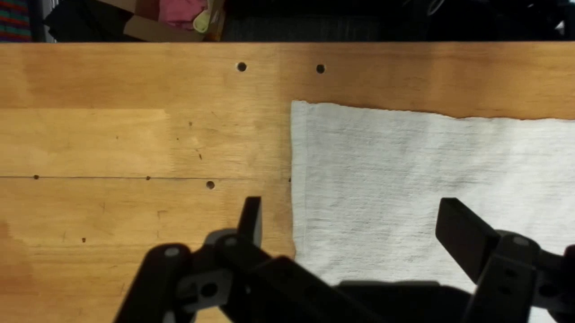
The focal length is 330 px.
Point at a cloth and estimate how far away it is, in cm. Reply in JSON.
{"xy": [178, 17], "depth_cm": 109.0}
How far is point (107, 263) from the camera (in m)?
0.392
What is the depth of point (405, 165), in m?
0.353
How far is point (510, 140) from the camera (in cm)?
34.3
